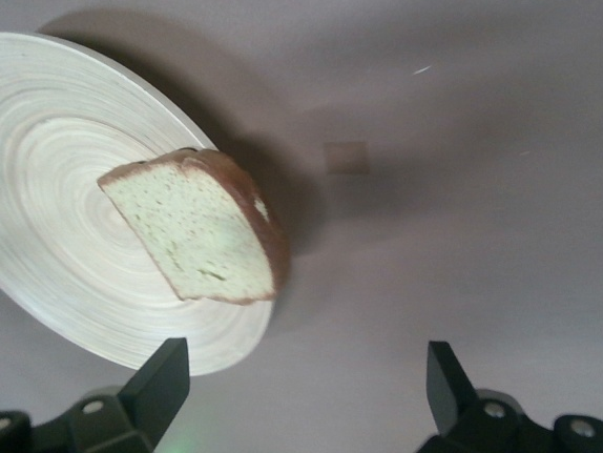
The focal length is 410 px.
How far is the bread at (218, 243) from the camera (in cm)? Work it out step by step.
Real size ≈ 10.7 cm
Opposite edges: (158, 158), (258, 299)
Apparent size = √((258 - 158)² + (299 - 158)²) = 173 px
Depth = focal length · real size / apparent size = 410 · 10.7 / 173 = 25.4 cm
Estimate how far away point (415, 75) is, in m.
0.230
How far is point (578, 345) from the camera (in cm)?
29.2
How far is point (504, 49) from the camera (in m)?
0.212
